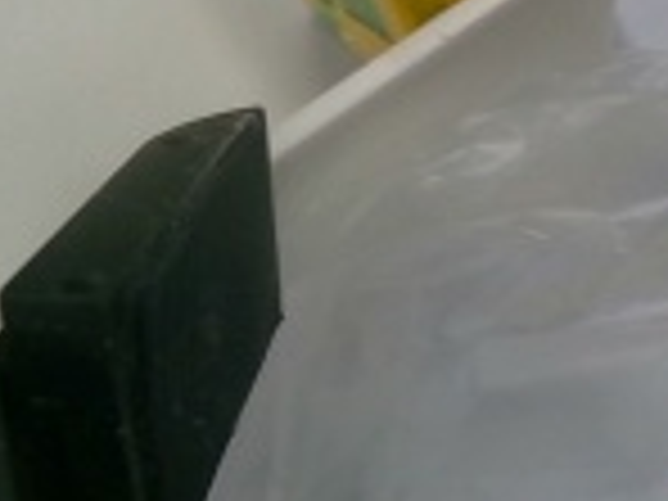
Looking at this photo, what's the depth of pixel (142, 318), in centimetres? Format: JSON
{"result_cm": 7.4}

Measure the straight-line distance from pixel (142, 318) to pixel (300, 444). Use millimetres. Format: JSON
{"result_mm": 128}

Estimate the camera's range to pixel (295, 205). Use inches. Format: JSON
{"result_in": 7.0}

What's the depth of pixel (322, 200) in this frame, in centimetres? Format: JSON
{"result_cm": 17.9}

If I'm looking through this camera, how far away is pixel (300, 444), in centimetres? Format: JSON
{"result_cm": 19.8}

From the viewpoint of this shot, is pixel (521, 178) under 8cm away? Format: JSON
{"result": false}

